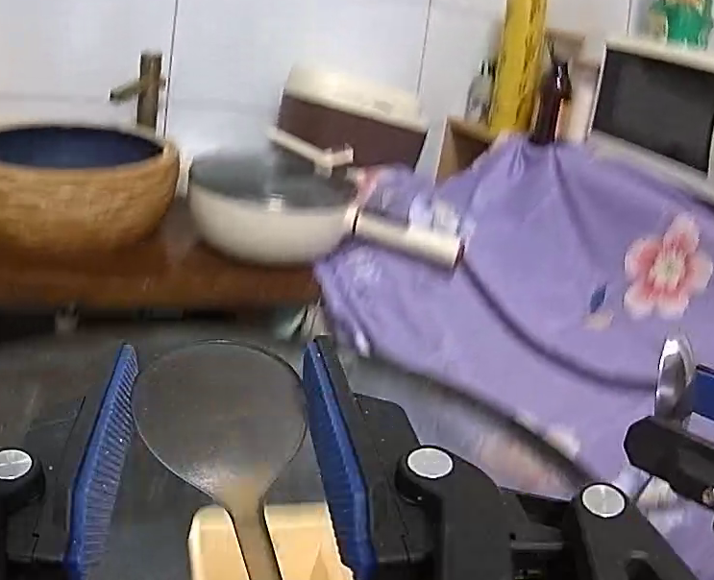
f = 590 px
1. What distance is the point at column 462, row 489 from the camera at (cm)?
8.2
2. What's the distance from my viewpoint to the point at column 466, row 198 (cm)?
117.1
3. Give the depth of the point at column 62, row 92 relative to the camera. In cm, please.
102.5
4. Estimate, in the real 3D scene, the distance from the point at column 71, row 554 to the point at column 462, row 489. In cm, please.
5.4
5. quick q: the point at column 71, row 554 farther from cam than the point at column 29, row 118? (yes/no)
No.
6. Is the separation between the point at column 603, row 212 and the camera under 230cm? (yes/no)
Yes.
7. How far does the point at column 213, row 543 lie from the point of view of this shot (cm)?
26.2
